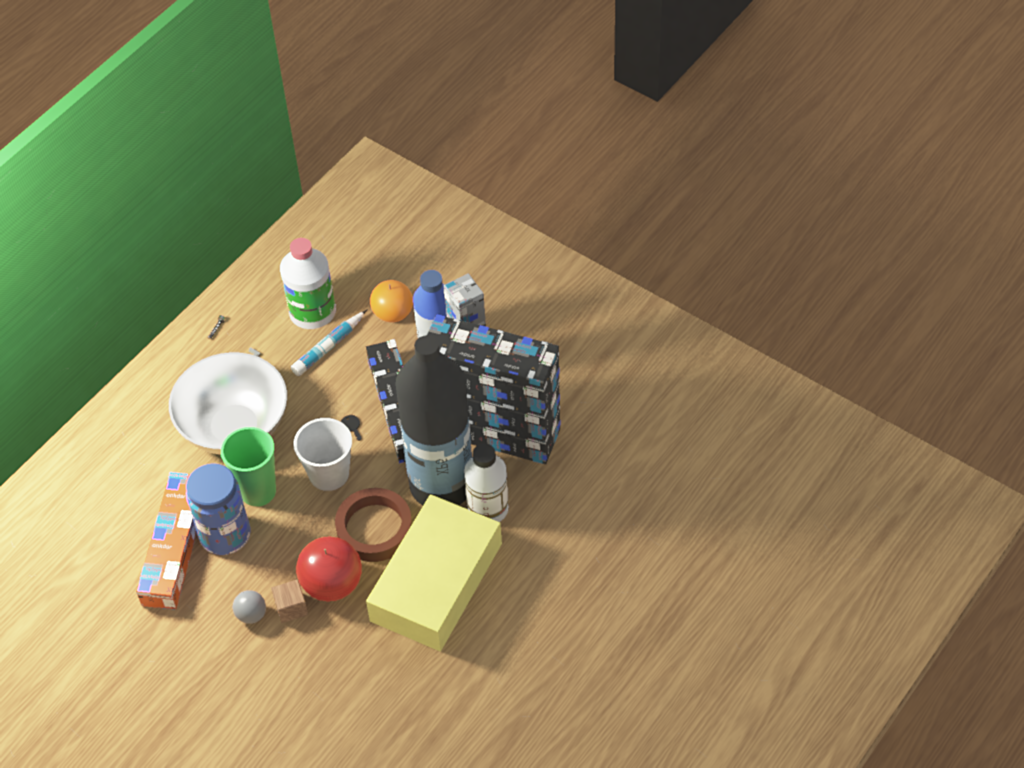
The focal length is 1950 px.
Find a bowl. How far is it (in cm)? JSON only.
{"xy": [226, 399], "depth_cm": 271.9}
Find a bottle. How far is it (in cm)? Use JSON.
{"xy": [434, 423], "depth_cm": 244.3}
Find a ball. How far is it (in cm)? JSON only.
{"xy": [249, 607], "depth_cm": 248.6}
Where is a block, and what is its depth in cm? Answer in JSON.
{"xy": [289, 601], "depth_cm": 249.4}
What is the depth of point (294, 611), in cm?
250.3
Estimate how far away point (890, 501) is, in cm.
259.6
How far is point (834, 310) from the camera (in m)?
3.55
